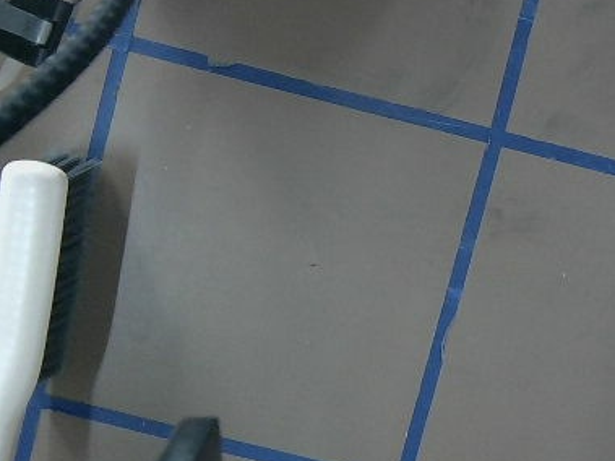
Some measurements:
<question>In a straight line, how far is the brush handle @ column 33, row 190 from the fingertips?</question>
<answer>roughly 343 mm</answer>
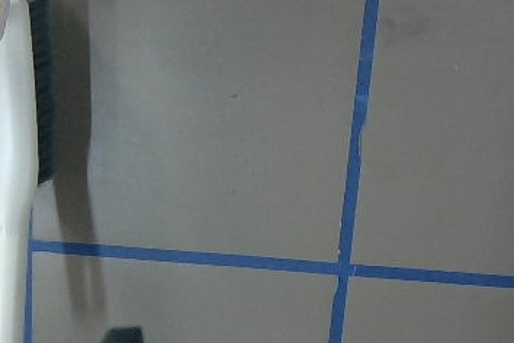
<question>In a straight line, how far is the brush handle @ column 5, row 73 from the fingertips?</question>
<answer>roughly 351 mm</answer>
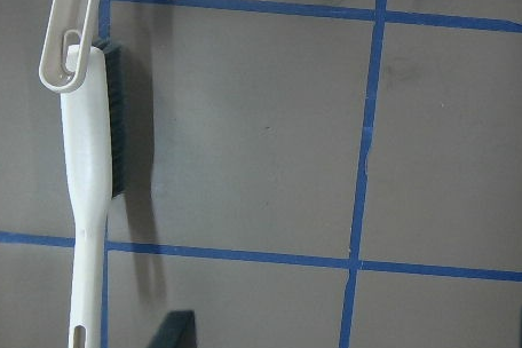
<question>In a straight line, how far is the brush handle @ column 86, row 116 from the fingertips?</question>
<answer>roughly 350 mm</answer>
